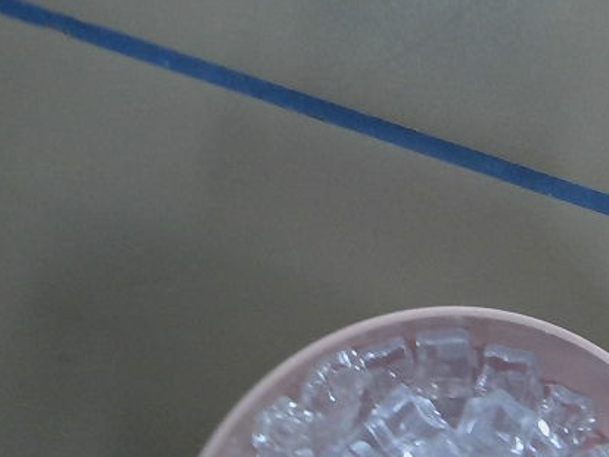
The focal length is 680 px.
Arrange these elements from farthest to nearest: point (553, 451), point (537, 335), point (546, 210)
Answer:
point (546, 210), point (553, 451), point (537, 335)

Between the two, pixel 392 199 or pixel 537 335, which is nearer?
pixel 537 335

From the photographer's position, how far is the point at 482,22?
0.334m

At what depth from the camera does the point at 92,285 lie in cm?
33.8

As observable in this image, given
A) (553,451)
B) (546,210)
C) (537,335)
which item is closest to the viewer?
(537,335)

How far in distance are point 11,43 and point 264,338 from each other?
0.189 m

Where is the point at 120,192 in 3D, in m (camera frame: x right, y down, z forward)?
(-0.089, -0.018, 0.338)

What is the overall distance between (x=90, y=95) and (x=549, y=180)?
0.229 m

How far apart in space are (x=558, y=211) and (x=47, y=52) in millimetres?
262

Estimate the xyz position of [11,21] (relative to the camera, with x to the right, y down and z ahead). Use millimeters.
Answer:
(-142, -101, 341)

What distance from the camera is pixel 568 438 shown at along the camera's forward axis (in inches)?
11.04

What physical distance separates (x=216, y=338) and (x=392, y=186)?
0.114 m

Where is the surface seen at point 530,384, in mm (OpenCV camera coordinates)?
(96, 66, 286)

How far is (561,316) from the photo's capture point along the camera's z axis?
13.01 inches

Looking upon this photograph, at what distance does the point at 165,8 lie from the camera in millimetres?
339

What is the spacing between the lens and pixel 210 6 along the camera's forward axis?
338 mm

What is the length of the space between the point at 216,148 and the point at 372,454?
16.1 centimetres

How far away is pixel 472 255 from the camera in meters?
0.332

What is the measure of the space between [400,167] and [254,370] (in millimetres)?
123

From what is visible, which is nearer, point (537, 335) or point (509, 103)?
point (537, 335)

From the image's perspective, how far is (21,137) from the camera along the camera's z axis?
34.0 centimetres

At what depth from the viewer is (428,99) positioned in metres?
0.334
